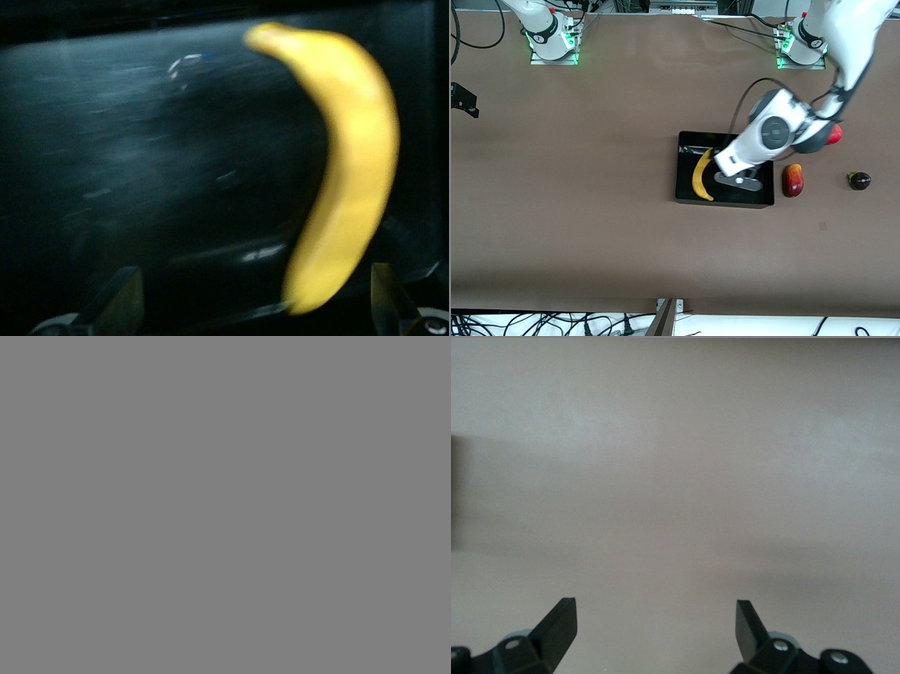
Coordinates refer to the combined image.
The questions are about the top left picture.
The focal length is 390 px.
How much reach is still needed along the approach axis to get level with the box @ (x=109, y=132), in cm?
7.9 cm

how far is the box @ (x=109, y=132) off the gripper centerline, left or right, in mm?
Left by 97 mm

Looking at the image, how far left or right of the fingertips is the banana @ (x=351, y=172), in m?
Right by 0.050 m

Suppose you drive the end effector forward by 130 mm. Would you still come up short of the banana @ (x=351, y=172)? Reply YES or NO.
NO

